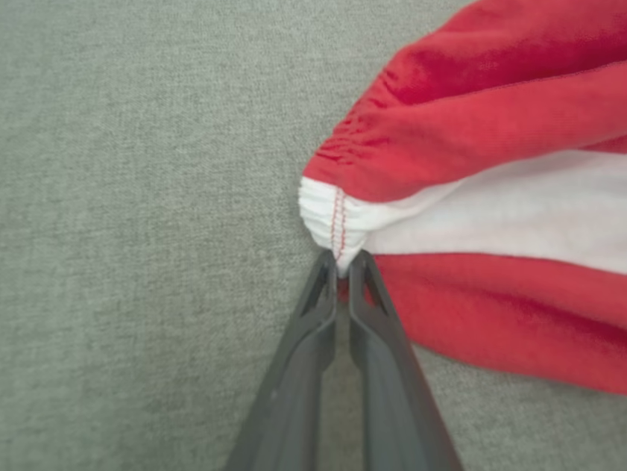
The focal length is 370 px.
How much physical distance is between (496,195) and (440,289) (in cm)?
2.9

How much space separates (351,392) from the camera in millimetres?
88

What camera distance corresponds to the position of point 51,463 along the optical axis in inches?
3.16

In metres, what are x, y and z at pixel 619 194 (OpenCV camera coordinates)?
(0.082, -0.011, 0.090)

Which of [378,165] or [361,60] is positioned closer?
[378,165]

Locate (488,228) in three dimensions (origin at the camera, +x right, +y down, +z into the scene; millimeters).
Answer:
(46, -2, 94)

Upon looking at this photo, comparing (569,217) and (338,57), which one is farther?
(338,57)

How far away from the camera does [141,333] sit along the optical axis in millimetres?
91

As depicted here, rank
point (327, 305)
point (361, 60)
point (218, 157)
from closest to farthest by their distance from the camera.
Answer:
point (327, 305), point (218, 157), point (361, 60)

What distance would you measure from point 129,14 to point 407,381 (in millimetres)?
173

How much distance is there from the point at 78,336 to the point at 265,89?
9.4cm

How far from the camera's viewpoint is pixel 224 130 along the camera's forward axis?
0.392 ft

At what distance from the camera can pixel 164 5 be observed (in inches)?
6.04

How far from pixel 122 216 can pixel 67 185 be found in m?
0.021

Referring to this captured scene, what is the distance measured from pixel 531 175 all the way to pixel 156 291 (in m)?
0.103

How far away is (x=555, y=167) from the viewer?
93 millimetres

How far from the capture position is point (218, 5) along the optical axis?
0.507ft

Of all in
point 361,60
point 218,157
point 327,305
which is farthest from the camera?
point 361,60

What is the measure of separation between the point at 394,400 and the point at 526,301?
0.173 feet

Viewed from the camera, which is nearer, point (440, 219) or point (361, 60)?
point (440, 219)

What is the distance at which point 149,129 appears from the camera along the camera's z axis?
119mm

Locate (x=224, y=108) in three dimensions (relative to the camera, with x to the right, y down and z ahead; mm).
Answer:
(-30, -43, 124)

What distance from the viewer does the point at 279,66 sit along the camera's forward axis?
0.443ft
